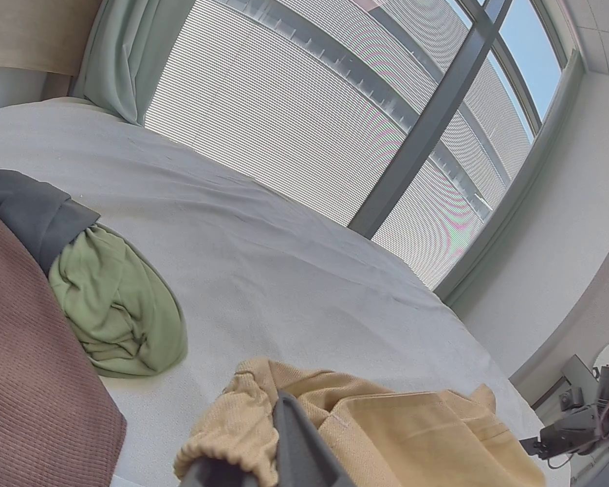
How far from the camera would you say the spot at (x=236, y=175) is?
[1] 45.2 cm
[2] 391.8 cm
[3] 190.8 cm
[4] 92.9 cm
[4]
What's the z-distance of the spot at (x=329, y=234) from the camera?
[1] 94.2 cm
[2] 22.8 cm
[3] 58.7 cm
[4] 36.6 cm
[1]
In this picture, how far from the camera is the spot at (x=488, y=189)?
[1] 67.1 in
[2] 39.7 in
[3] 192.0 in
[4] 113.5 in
[1]
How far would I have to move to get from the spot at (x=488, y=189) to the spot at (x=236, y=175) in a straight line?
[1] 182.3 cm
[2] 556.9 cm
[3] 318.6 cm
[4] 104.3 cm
[1]
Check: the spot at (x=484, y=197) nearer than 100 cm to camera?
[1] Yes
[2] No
[2]
